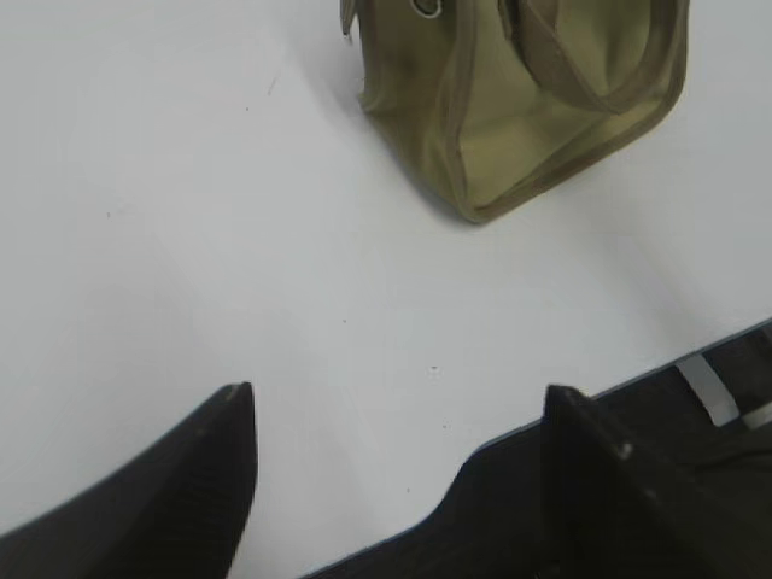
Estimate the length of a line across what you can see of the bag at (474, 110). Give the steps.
Real size ≈ 22.1 cm
Edge pixels: (366, 110), (668, 110)
Apparent size = 668 - 366 = 302 px
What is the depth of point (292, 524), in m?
0.308
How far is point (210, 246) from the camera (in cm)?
39.4
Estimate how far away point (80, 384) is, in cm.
34.2
